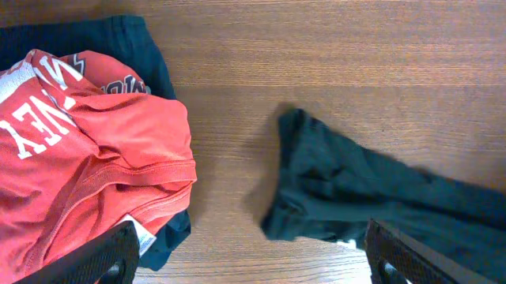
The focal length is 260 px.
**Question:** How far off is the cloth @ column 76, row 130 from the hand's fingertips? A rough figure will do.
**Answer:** 9 inches

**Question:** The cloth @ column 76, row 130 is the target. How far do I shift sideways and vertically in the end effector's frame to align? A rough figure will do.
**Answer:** left: 7 inches, then down: 1 inch

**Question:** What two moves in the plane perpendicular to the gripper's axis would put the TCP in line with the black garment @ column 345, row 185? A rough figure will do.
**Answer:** right: 5 inches, then down: 5 inches

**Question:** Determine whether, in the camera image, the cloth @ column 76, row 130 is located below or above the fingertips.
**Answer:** above

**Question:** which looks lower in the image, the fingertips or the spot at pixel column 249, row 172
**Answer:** the fingertips

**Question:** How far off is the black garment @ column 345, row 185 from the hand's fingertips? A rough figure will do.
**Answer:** 11 inches

